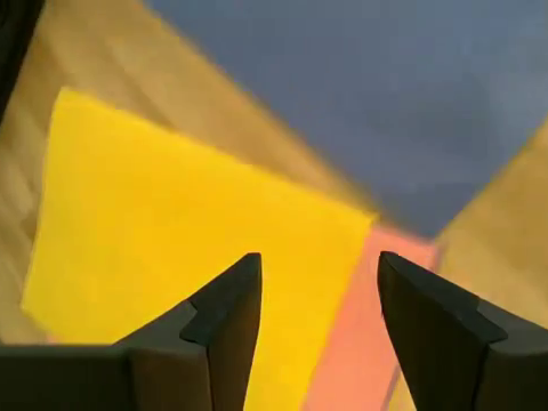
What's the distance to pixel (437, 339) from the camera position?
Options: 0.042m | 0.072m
0.072m

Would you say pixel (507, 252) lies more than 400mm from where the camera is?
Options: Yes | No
No

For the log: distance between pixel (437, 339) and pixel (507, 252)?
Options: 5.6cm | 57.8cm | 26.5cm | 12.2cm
12.2cm

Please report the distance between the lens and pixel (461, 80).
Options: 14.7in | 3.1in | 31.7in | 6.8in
6.8in

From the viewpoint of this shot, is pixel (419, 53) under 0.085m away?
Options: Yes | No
No

